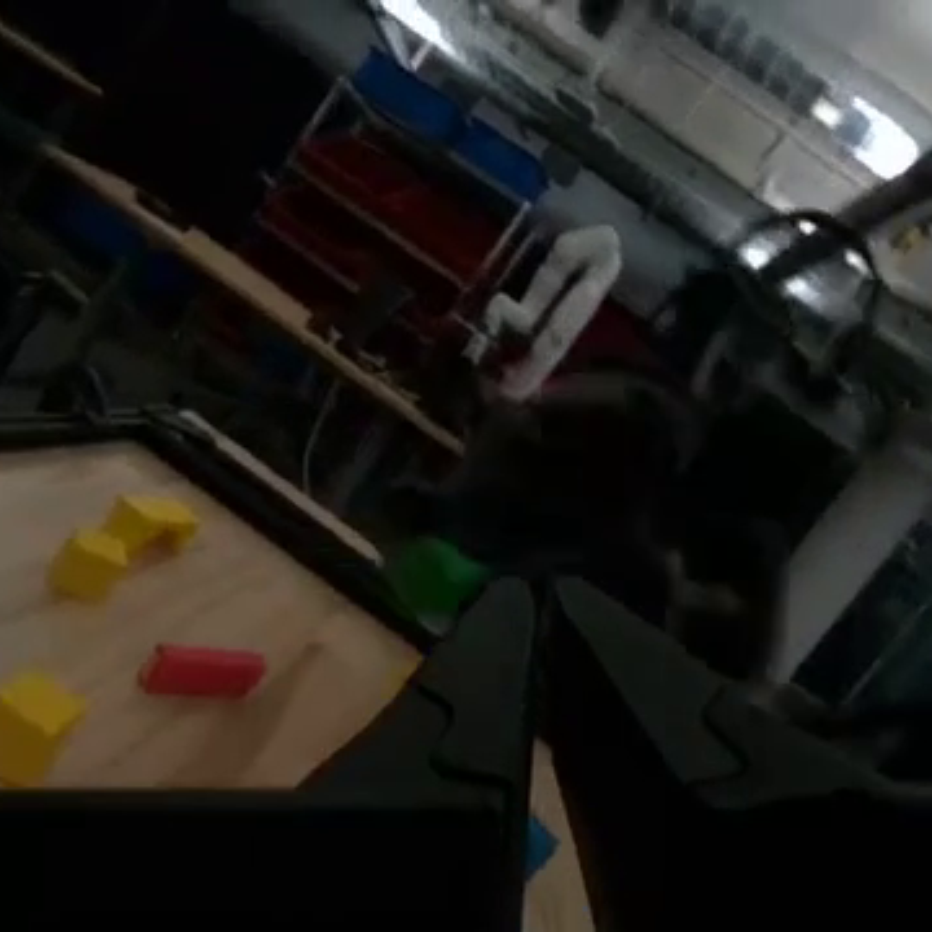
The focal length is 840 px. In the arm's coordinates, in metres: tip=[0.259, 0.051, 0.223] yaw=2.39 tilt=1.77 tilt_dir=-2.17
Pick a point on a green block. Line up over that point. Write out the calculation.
Green block: at (433, 573)
Where the gripper would land: below the picture
Error right in the picture: about 0.005 m
Error up in the picture: about 0.217 m
Picture right, in the arm's axes = (cos(yaw), sin(yaw)) = (cos(2.39), sin(2.39)) = (-0.731, 0.683)
Picture up, in the arm's axes = (-sin(yaw), cos(yaw)) = (-0.683, -0.731)
Move = error right * picture right + error up * picture up = 0.005 * (-0.731, 0.683) + 0.217 * (-0.683, -0.731) = (-0.152, -0.155) m
Goal = tip + move = (0.259, 0.051) + (-0.152, -0.155) = (0.107, -0.104) m
Length of the move = sqrt((-0.152)^2 + (-0.155)^2) = 0.217 m
Already lined up (within 0.02 m)? 0.217 >= 0.02, so no
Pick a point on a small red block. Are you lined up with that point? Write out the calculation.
Small red block: at (185, 671)
Where the gripper would land: below the picture
Error right in the picture: about -0.061 m
Error up in the picture: about 0.340 m
Picture right, in the arm's axes = (cos(yaw), sin(yaw)) = (cos(2.39), sin(2.39)) = (-0.731, 0.683)
Picture up, in the arm's axes = (-sin(yaw), cos(yaw)) = (-0.683, -0.731)
Move = error right * picture right + error up * picture up = -0.061 * (-0.731, 0.683) + 0.340 * (-0.683, -0.731) = (-0.188, -0.290) m
Goal = tip + move = (0.259, 0.051) + (-0.188, -0.290) = (0.071, -0.239) m
Length of the move = sqrt((-0.188)^2 + (-0.290)^2) = 0.346 m
Lined up (within 0.02 m)? 0.346 >= 0.02, so no
